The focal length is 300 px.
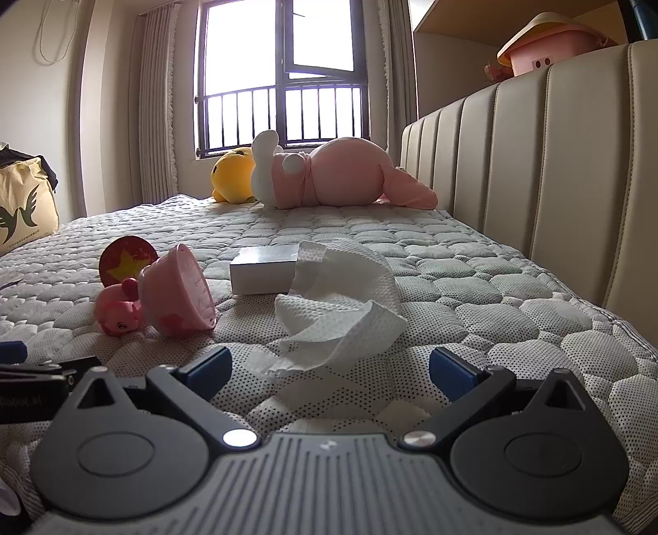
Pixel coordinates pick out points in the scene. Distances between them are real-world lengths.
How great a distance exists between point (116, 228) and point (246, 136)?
5.321ft

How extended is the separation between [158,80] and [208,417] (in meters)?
2.702

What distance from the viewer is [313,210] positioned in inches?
31.70

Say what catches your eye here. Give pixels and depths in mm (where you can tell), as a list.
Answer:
- white tissue (341, 301)
- silver-white box (263, 270): 293 mm

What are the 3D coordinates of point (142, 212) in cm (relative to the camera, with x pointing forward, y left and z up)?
(116.2, 82.8, 28.3)

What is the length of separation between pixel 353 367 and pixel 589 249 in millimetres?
339

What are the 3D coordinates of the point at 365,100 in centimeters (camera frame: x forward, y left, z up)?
(202.9, -27.9, 132.0)

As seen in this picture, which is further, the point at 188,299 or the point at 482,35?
the point at 482,35

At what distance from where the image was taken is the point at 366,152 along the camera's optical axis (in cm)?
77.0

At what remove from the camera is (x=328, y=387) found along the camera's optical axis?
172 millimetres

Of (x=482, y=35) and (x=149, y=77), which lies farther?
(x=149, y=77)

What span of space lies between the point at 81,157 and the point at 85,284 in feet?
5.836

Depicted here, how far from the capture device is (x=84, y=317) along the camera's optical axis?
25.4 cm

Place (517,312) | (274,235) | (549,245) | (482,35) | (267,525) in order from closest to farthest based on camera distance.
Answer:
(267,525) < (517,312) < (549,245) < (274,235) < (482,35)

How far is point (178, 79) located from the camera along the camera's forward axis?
1.887 m

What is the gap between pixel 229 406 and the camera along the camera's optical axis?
16.1 centimetres

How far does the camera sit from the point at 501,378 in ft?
0.254

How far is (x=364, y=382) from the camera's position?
0.575 feet
